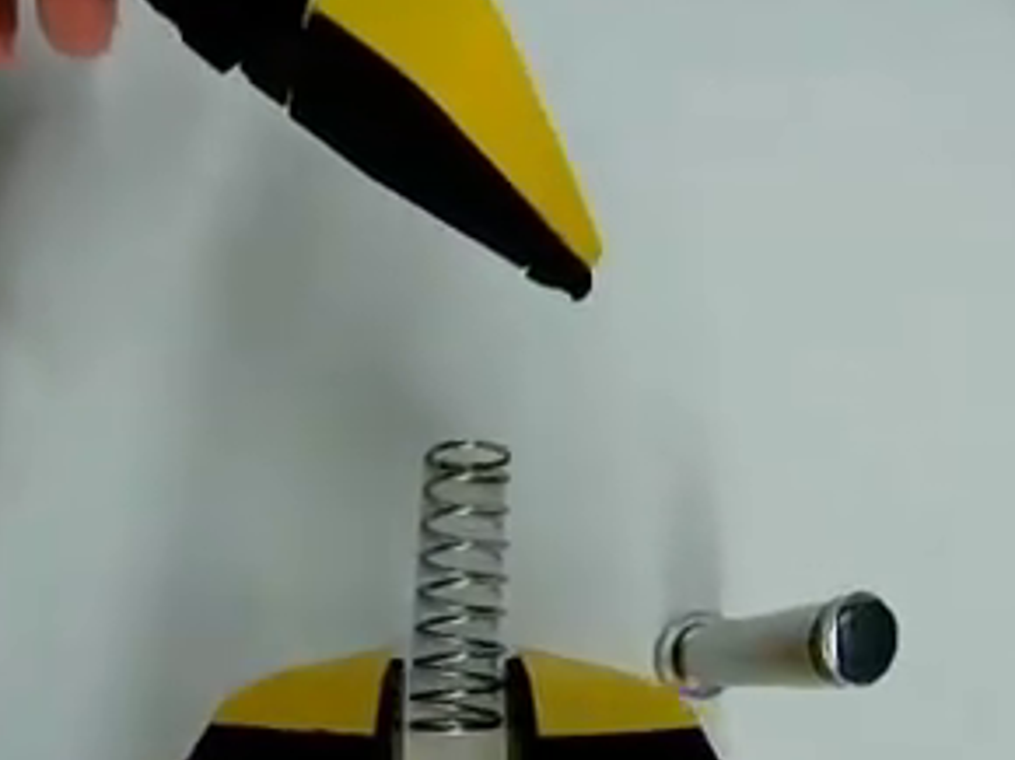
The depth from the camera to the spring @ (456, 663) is 121 mm.
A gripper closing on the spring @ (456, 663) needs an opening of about 15 mm.
